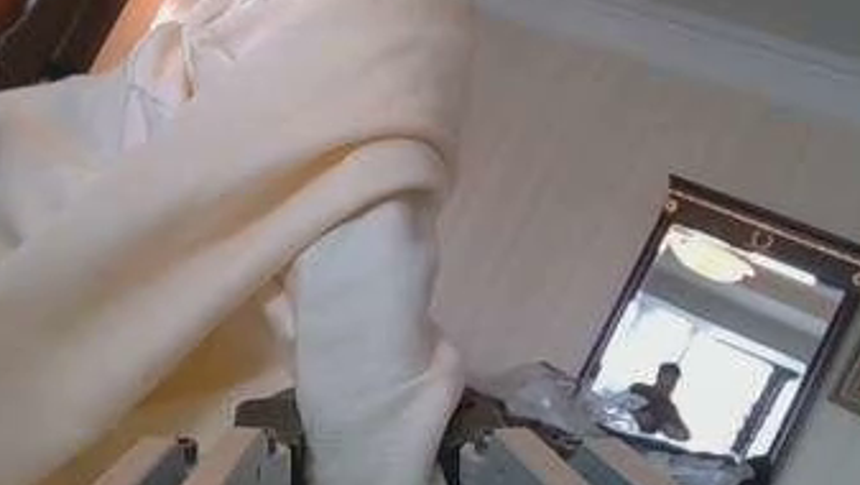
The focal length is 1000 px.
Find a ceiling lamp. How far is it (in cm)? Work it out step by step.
Location: (710, 259)
Edges: (672, 233), (742, 280)
Size in pixels = √((742 - 672)² + (280 - 233)²) = 84 px
Real size ≈ 28.3 cm
Depth = focal length × real size / size in pixels = 1000 × 28.3 / 84 = 336.9 cm
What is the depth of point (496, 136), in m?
4.130
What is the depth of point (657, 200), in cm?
371.8
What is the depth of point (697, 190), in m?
3.596
